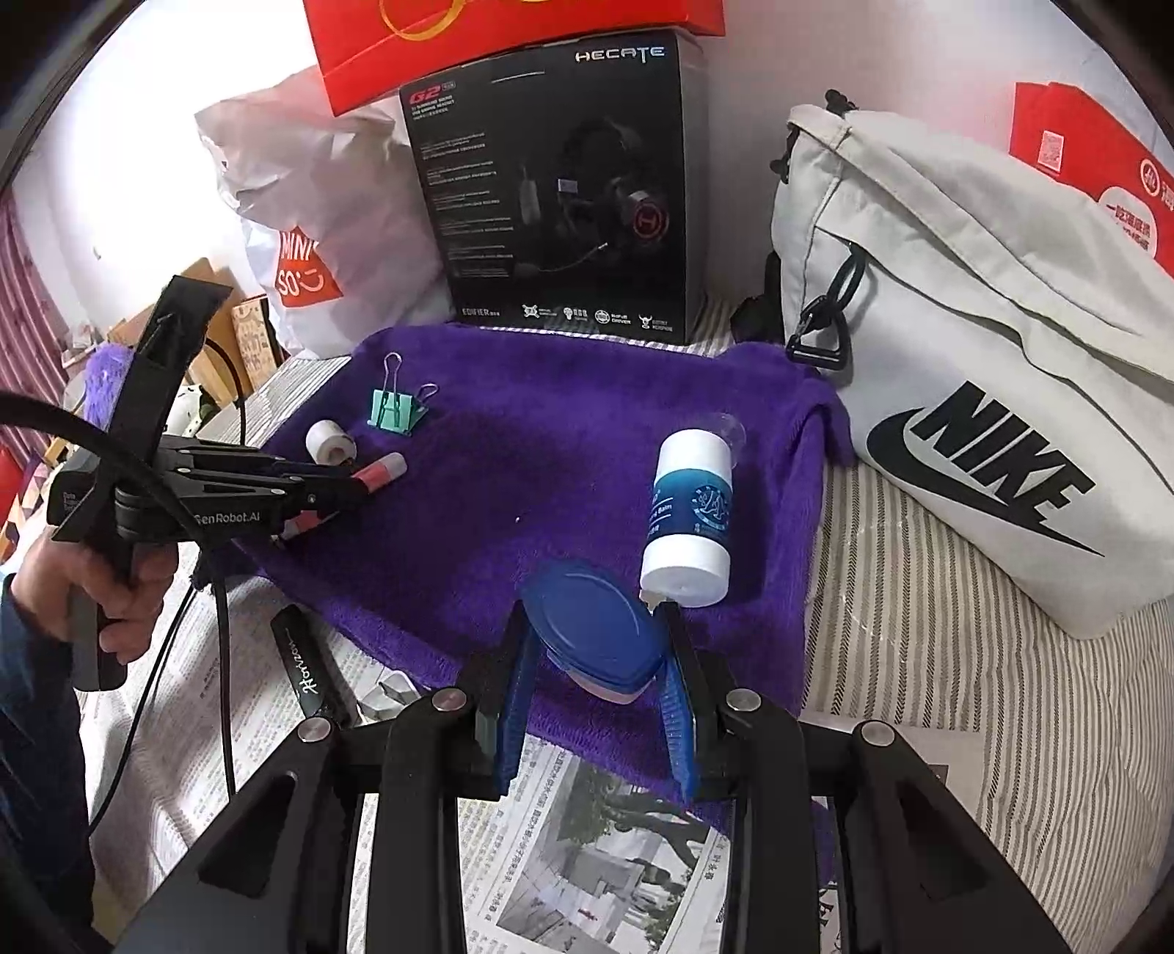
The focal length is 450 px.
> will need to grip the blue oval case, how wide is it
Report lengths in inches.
about 0.9 inches
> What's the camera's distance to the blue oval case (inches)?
about 3.8 inches
